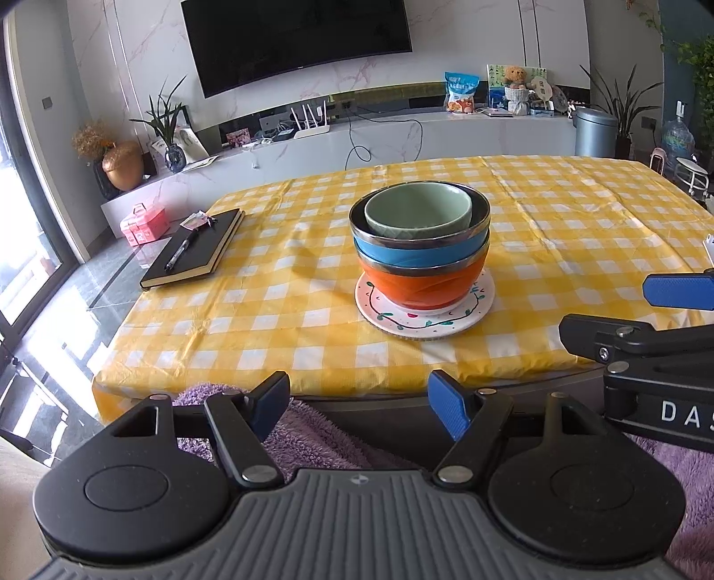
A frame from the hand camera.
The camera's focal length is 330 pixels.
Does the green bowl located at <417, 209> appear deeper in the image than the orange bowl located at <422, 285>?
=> Yes.
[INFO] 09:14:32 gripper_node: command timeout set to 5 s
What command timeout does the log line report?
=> The log line reports a command timeout of 5 s.
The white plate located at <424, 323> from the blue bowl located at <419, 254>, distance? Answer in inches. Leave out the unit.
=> 3.3
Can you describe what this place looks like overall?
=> It is a bright indoor room with a table covered in a checkered cloth and a few items set out on it. Behind the table, a pale ledge holds plants and assorted small things beneath a wall with pinkish veining. Dark gripper parts reach into the view from the bottom and the right.
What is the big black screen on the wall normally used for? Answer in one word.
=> Watching
